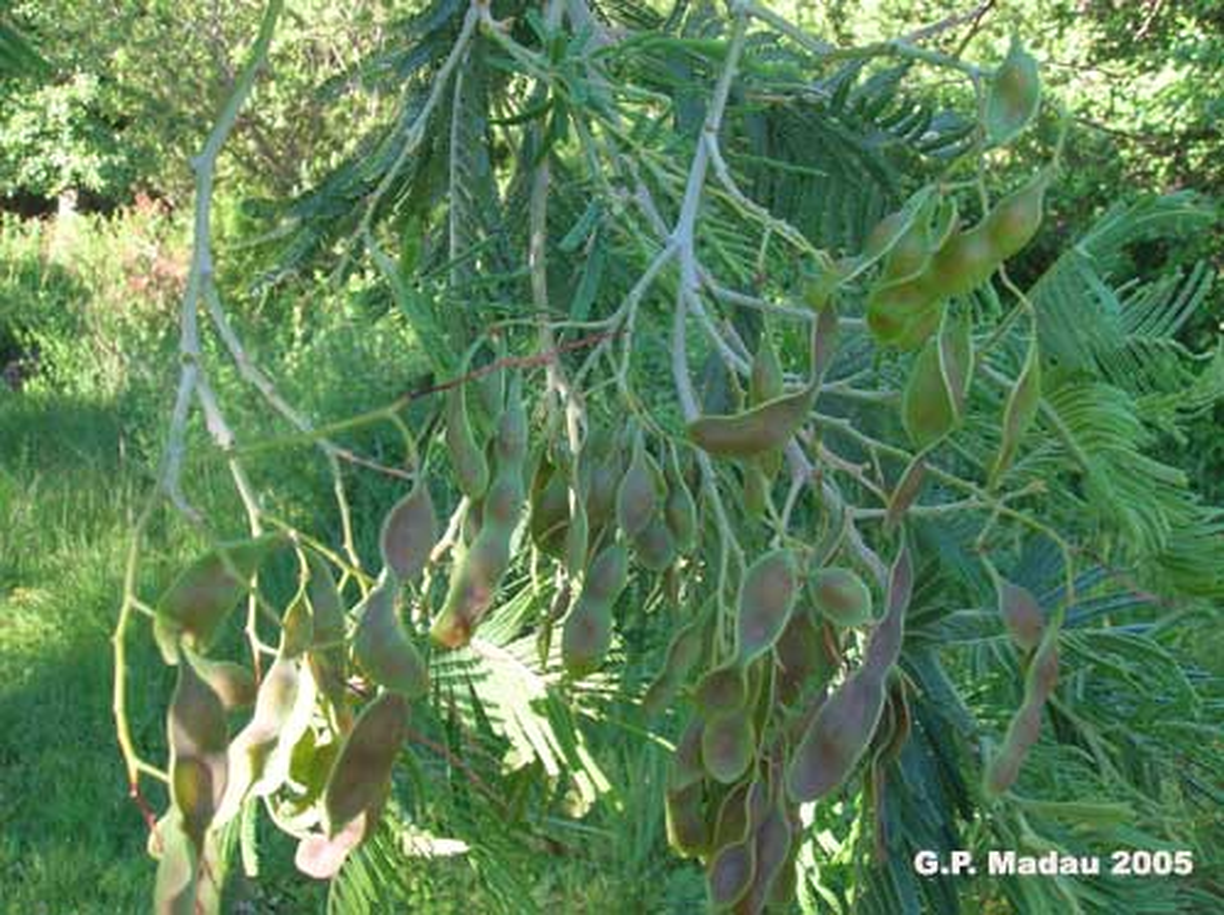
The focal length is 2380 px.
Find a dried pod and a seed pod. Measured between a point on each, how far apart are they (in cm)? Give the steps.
Dried pod: pixel (1019, 412), depth ≈ 64.9 cm
Seed pod: pixel (197, 752), depth ≈ 60.9 cm
Difference across the image ≈ 23.4 cm
Depth difference = 64.9 - 60.9 = 4.0 cm
Distance = √(difference across the image² + depth difference²) = √(23.4² + 4.0²) = 23.7 cm
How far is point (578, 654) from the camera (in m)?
0.707
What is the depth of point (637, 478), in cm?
68.9
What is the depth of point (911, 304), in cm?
63.1
